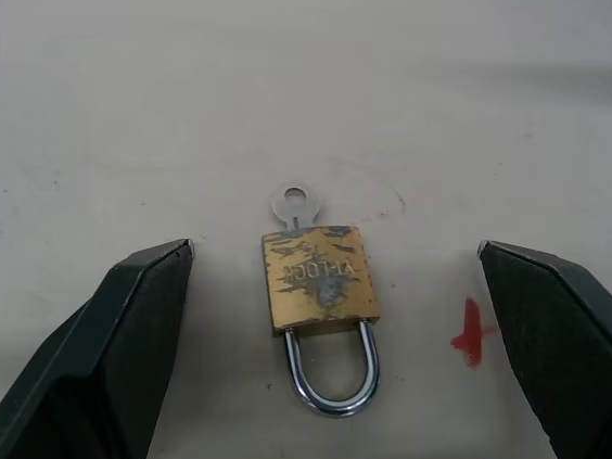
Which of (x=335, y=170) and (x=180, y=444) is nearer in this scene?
(x=180, y=444)

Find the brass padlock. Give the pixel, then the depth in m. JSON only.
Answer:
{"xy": [318, 282], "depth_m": 0.094}

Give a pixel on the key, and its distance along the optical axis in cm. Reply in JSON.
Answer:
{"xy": [293, 205], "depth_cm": 11.4}

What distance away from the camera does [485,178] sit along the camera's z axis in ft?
0.412

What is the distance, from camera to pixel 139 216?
11.2cm

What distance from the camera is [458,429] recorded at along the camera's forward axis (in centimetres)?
9.0

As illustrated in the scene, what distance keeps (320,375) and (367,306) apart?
1.9cm

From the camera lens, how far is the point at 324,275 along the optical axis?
95 millimetres

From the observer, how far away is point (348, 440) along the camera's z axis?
87 mm

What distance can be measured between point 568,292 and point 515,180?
0.206 ft

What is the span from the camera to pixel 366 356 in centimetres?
9.5

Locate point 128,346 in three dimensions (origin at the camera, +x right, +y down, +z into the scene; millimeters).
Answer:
(-28, 18, 67)

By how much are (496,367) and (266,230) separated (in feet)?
0.210

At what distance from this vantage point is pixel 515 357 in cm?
8.5

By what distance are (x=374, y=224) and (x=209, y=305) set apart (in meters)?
0.048

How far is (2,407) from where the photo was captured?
0.183ft

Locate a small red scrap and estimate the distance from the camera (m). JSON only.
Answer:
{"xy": [472, 335], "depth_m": 0.101}

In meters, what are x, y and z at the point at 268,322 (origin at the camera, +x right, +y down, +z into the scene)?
(-0.009, 0.022, 0.100)

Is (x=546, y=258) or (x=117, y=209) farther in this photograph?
(x=117, y=209)
